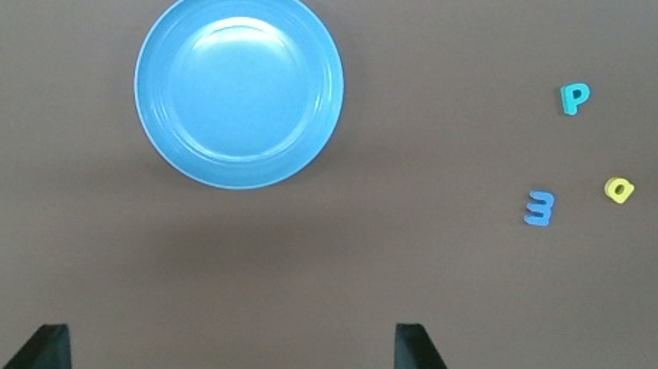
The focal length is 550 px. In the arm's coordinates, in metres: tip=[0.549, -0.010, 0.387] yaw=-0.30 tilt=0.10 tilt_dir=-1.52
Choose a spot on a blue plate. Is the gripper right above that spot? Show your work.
Blue plate: pixel (238, 73)
Going straight down, the gripper lands at: (244, 119)
Gap right in the image ≈ -0.005 m
Gap up in the image ≈ 0.046 m
Image right, in the arm's axes = (cos(yaw), sin(yaw)) = (cos(-0.30), sin(-0.30)) = (0.955, -0.296)
Image up, in the arm's axes = (-sin(yaw), cos(yaw)) = (0.296, 0.955)
Move = gap right × image right + gap up × image up = -0.005 × (0.955, -0.296) + 0.046 × (0.296, 0.955) = (0.009, 0.045) m
New position = tip + move = (0.549, -0.010) + (0.009, 0.045) = (0.558, 0.035) m
Distance to move = √(0.009² + 0.045²) = 0.046 m
Lined up (within 0.02 m)? 0.046 ≥ 0.02, so no
